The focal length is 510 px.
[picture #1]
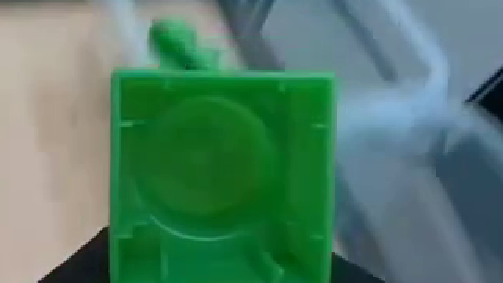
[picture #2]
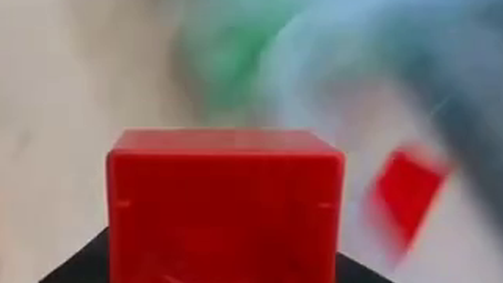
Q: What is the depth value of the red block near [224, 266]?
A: 7.4 centimetres
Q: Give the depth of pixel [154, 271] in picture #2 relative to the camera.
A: 7.3 centimetres
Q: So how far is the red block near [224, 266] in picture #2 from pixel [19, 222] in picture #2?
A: 24.4 centimetres
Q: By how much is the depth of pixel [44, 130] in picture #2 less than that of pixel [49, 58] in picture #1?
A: 11.4 centimetres
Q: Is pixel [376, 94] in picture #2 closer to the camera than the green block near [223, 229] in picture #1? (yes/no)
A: No
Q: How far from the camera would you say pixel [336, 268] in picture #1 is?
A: 8.6 centimetres
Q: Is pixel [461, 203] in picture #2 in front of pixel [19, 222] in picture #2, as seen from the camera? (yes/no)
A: No
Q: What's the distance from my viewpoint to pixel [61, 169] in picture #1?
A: 36.0 centimetres
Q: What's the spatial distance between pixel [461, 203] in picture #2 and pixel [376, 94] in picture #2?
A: 9.0 centimetres
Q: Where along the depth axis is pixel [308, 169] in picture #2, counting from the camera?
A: 7.3 centimetres
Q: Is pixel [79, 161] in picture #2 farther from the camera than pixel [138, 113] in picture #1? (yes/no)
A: Yes
